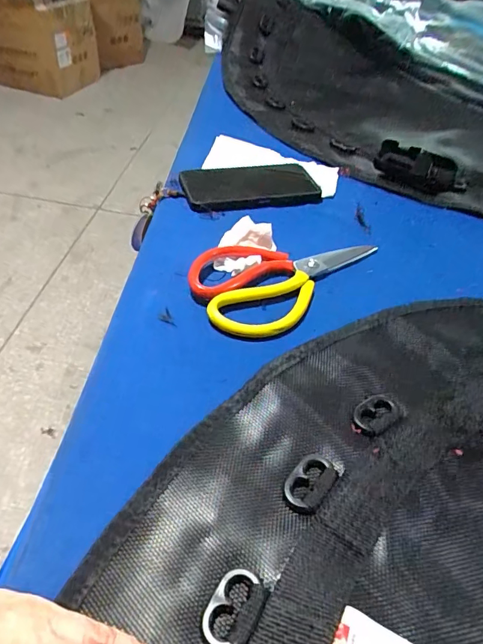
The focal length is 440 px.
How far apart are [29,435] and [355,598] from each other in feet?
3.31

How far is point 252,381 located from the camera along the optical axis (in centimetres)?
33.5

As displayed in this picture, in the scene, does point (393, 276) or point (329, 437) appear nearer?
point (329, 437)

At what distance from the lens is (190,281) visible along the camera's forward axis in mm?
394

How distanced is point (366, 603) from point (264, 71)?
0.89m

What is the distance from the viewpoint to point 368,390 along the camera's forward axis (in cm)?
33.9

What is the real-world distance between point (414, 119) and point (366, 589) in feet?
3.15

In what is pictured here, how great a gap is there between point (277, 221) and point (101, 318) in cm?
96.5

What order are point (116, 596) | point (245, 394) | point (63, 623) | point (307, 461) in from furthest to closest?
point (245, 394) > point (307, 461) > point (116, 596) > point (63, 623)

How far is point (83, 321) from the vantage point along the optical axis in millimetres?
1341

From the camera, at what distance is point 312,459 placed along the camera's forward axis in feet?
0.95

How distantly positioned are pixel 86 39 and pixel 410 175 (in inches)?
88.65

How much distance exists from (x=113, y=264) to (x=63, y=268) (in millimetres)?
168

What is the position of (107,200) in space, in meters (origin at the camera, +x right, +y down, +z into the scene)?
(-0.552, -0.500, 1.798)

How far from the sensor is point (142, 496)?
26.8 cm

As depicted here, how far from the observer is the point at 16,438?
3.438 ft

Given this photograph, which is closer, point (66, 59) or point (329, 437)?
point (329, 437)

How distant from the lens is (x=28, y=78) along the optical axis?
2.39 m

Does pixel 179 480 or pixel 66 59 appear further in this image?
pixel 66 59

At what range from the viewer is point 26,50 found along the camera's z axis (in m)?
2.24

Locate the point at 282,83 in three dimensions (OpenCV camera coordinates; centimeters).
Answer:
(7.7, -44.9, 82.3)

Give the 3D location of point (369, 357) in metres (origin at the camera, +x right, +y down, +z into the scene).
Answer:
(0.106, 0.030, 0.363)

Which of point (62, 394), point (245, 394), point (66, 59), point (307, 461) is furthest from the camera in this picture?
point (66, 59)
